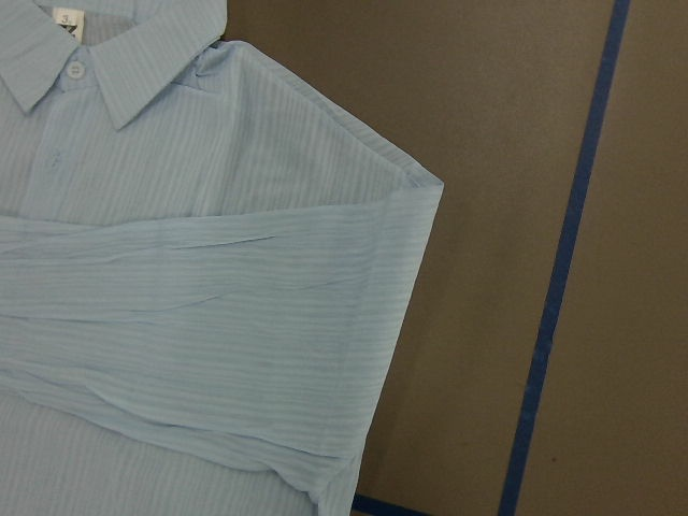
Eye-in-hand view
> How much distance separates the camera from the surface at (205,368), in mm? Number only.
322
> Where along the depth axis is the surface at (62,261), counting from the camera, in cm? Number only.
33.7
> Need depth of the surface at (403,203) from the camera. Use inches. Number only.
12.1
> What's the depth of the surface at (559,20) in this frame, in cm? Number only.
33.3
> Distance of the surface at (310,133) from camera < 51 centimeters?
Yes.
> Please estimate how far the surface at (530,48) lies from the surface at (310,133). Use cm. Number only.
15.8
